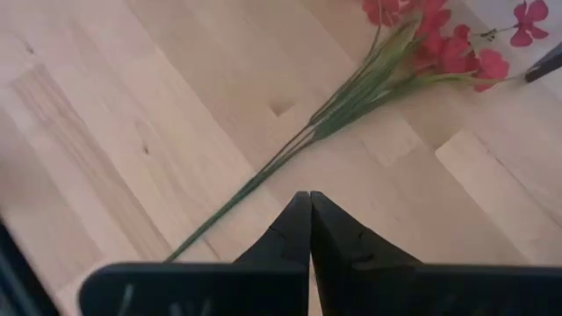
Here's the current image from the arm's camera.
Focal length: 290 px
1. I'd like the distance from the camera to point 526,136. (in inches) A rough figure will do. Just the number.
11
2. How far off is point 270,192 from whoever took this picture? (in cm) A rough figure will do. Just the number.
25
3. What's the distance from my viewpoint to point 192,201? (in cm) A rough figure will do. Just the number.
24
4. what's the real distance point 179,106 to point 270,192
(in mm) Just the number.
112
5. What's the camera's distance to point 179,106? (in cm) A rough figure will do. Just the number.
26
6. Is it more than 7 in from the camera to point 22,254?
Yes.
